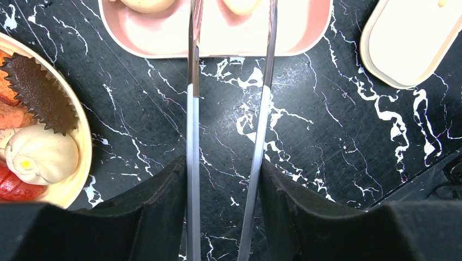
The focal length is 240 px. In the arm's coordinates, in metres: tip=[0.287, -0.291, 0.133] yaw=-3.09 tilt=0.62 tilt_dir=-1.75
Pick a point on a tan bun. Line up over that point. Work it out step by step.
Tan bun: at (243, 10)
Spot straight below the gripper: (208, 121)
Gap right in the image ≈ 0.029 m
Gap up in the image ≈ 0.105 m
Image right, in the arm's axes = (cos(yaw), sin(yaw)) = (cos(-3.09), sin(-3.09)) = (-0.999, -0.052)
Image up, in the arm's axes = (-sin(yaw), cos(yaw)) = (0.052, -0.999)
Move = gap right * image right + gap up * image up = 0.029 * (-0.999, -0.052) + 0.105 * (0.052, -0.999) = (-0.024, -0.106) m
Target = tip + move = (0.287, -0.291) + (-0.024, -0.106) = (0.263, -0.397) m
Distance to move = sqrt((-0.024)^2 + (-0.106)^2) = 0.109 m
Lined up before the move (within 0.02 m)? 0.109 >= 0.02, so no
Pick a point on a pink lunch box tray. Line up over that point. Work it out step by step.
Pink lunch box tray: at (150, 33)
Spot straight below the gripper: (208, 121)
Gap right in the image ≈ -0.054 m
Gap up in the image ≈ 0.088 m
Image right, in the arm's axes = (cos(yaw), sin(yaw)) = (cos(-3.09), sin(-3.09)) = (-0.999, -0.052)
Image up, in the arm's axes = (-sin(yaw), cos(yaw)) = (0.052, -0.999)
Move = gap right * image right + gap up * image up = -0.054 * (-0.999, -0.052) + 0.088 * (0.052, -0.999) = (0.059, -0.085) m
Target = tip + move = (0.287, -0.291) + (0.059, -0.085) = (0.346, -0.376) m
Distance to move = sqrt(0.059^2 + (-0.085)^2) = 0.103 m
Lined up before the move (within 0.02 m)? 0.103 >= 0.02, so no
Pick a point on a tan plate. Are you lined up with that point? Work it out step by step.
Tan plate: at (60, 195)
Spot straight below the gripper: (208, 121)
Gap right in the image ≈ -0.158 m
Gap up in the image ≈ -0.071 m
Image right, in the arm's axes = (cos(yaw), sin(yaw)) = (cos(-3.09), sin(-3.09)) = (-0.999, -0.052)
Image up, in the arm's axes = (-sin(yaw), cos(yaw)) = (0.052, -0.999)
Move = gap right * image right + gap up * image up = -0.158 * (-0.999, -0.052) + (-0.071) * (0.052, -0.999) = (0.154, 0.079) m
Target = tip + move = (0.287, -0.291) + (0.154, 0.079) = (0.441, -0.212) m
Distance to move = sqrt(0.154^2 + 0.079^2) = 0.173 m
Lined up (within 0.02 m)? 0.173 >= 0.02, so no
